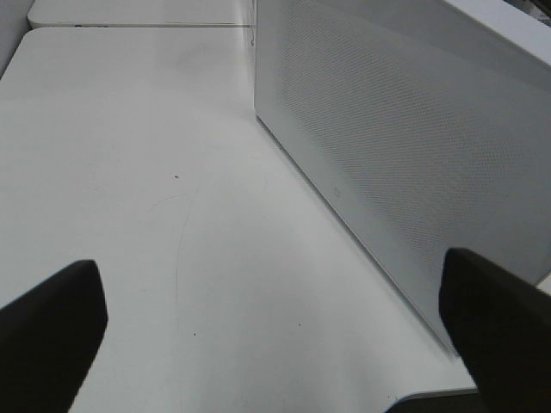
nearer the camera? the spot at [414, 48] or the spot at [490, 298]
The spot at [490, 298].
Work out how far the spot at [15, 255] is from the camera's viewpoint. [meters]
0.401 m.
Which one is closer to the lens, the spot at [216, 275] or the spot at [478, 13], in this image?
The spot at [478, 13].
is the spot at [528, 115] behind the spot at [340, 238] depth-wise
(Y/N)
N.
Estimate the real-world distance between the spot at [340, 238] and the spot at [478, 13]. [meters]
0.249 m.
